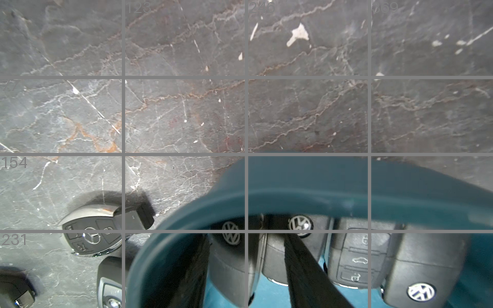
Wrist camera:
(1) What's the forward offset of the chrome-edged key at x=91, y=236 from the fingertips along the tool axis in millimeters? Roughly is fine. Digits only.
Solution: 18
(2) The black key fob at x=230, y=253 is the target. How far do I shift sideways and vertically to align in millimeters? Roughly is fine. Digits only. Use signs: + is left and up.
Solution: 8, -3
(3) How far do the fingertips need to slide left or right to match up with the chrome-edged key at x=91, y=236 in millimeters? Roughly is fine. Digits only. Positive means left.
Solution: 107
